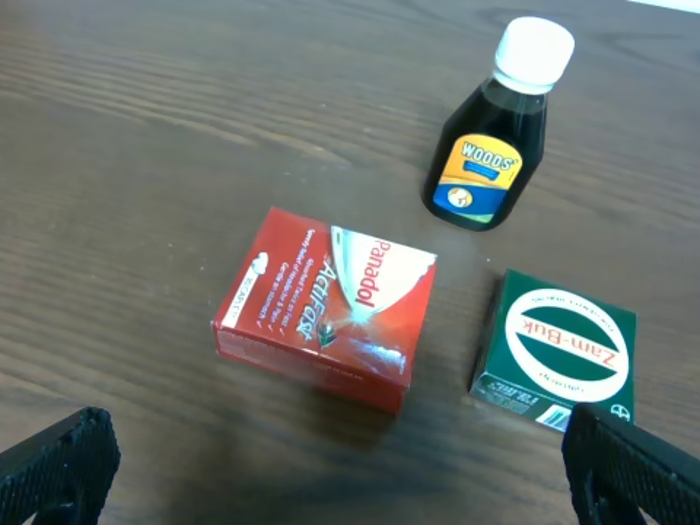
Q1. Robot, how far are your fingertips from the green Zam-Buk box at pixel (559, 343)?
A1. 6.2 inches

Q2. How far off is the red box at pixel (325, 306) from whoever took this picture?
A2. 8.1 inches

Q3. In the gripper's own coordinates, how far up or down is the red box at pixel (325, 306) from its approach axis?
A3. down 1.4 inches

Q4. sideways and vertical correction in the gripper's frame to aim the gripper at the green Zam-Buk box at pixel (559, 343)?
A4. right 4.1 inches, then down 2.1 inches

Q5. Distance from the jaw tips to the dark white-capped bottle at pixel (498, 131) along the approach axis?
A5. 6.5 inches

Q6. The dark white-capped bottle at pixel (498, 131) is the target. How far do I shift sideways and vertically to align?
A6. right 3.3 inches, then up 1.1 inches

